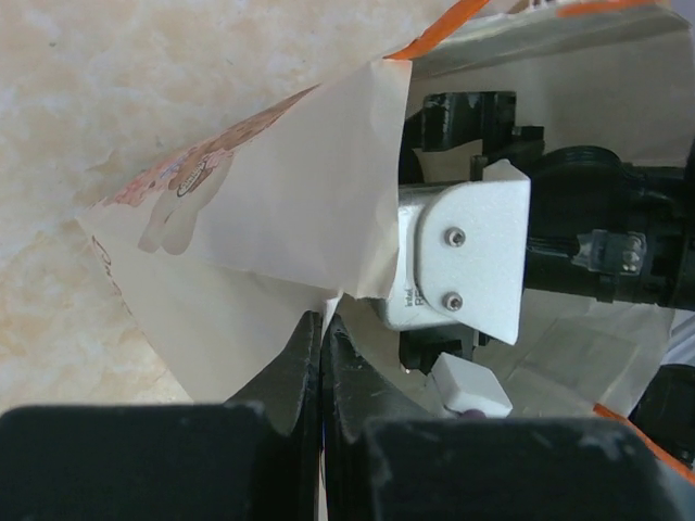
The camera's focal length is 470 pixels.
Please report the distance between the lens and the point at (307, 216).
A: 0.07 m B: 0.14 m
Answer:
B
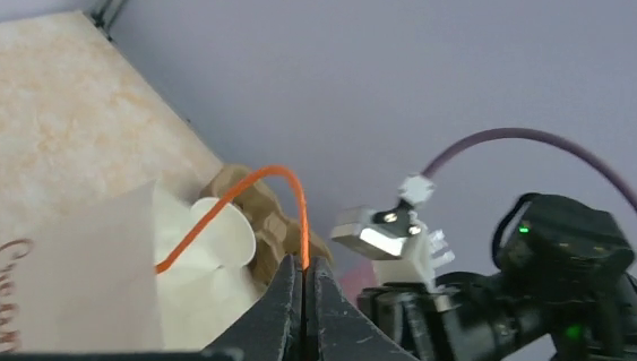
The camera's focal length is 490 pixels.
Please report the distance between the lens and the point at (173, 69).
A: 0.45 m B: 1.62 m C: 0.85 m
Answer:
C
